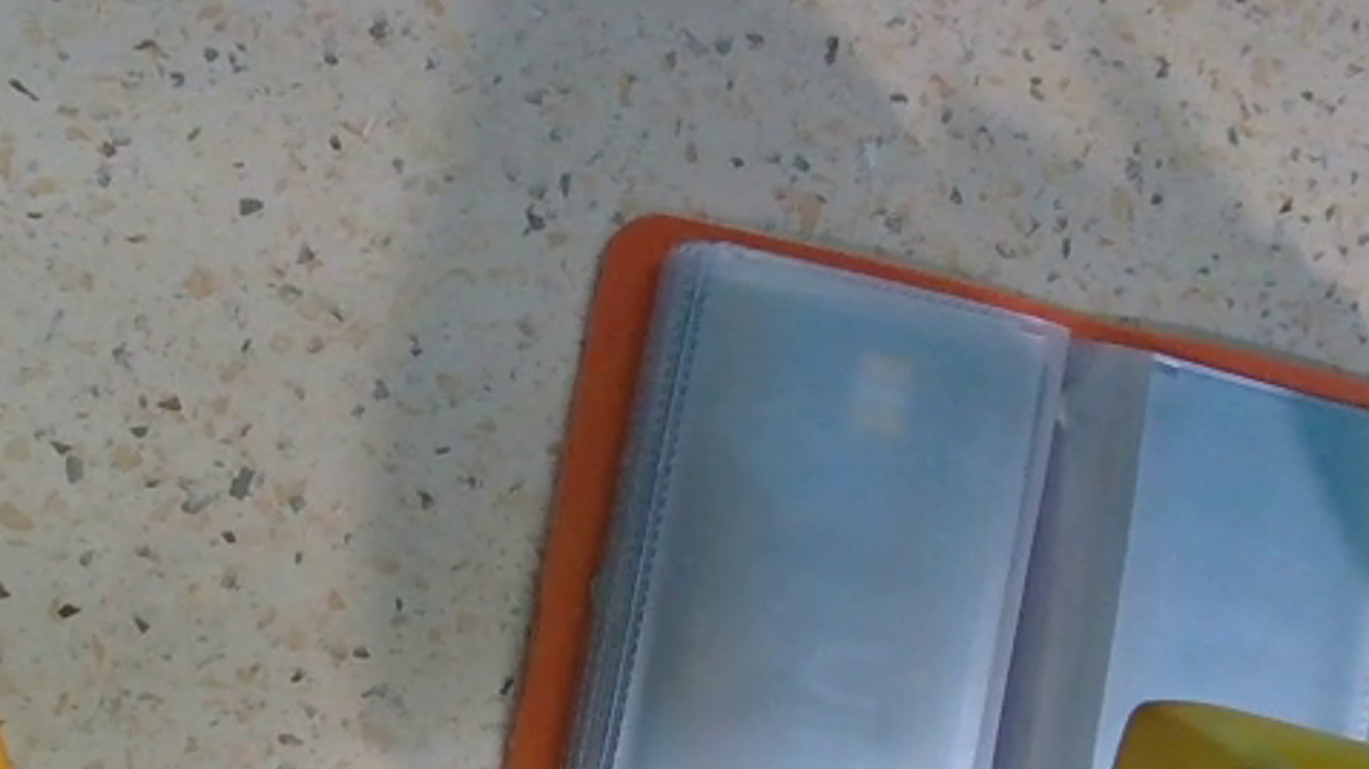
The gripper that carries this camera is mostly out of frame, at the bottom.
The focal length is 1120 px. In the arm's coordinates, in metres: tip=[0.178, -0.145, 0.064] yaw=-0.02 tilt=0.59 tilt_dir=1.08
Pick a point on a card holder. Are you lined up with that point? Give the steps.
Card holder: at (856, 609)
Going straight down, the gripper lands at: (434, 626)
Offset right in the image ≈ 0.055 m
Offset up in the image ≈ 0.002 m
Image right, in the arm's axes = (cos(yaw), sin(yaw)) = (cos(-0.02), sin(-0.02)) = (1.000, -0.020)
Image up, in the arm's axes = (-sin(yaw), cos(yaw)) = (0.020, 1.000)
Move = offset right · image right + offset up · image up = 0.055 · (1.000, -0.020) + 0.002 · (0.020, 1.000) = (0.055, 0.001) m
Target = tip + move = (0.178, -0.145) + (0.055, 0.001) = (0.233, -0.144) m
Length of the move = √(0.055² + 0.001²) = 0.055 m
Lined up (within 0.02 m)? 0.055 ≥ 0.02, so no
